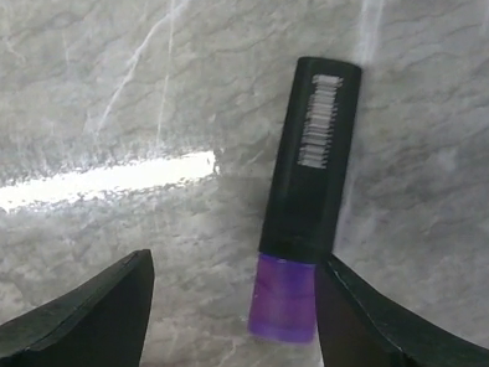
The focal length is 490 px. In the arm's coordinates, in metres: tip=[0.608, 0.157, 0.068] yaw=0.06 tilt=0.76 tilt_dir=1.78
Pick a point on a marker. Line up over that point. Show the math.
Marker: pixel (297, 237)
Where the gripper would land: (251, 236)
Error right in the image ≈ 0.019 m
Error up in the image ≈ 0.003 m
Image right, in the arm's axes = (cos(yaw), sin(yaw)) = (cos(0.06), sin(0.06)) = (0.998, 0.060)
Image up, in the arm's axes = (-sin(yaw), cos(yaw)) = (-0.060, 0.998)
Move = error right · image right + error up · image up = 0.019 · (0.998, 0.060) + 0.003 · (-0.060, 0.998) = (0.019, 0.004) m
New position = tip + move = (0.608, 0.157) + (0.019, 0.004) = (0.627, 0.161) m
Length of the move = √(0.019² + 0.004²) = 0.019 m
Lined up to begin with (within 0.02 m)? 0.019 < 0.02, so yes
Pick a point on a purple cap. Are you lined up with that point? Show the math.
Purple cap: pixel (283, 299)
Where the gripper would land: (251, 236)
Error right in the image ≈ 0.015 m
Error up in the image ≈ -0.021 m
Image right, in the arm's axes = (cos(yaw), sin(yaw)) = (cos(0.06), sin(0.06)) = (0.998, 0.060)
Image up, in the arm's axes = (-sin(yaw), cos(yaw)) = (-0.060, 0.998)
Move = error right · image right + error up · image up = 0.015 · (0.998, 0.060) + (-0.021) · (-0.060, 0.998) = (0.016, -0.020) m
New position = tip + move = (0.608, 0.157) + (0.016, -0.020) = (0.624, 0.137) m
Length of the move = √(0.016² + (-0.020)²) = 0.026 m
Lined up (within 0.02 m)? 0.026 ≥ 0.02, so no
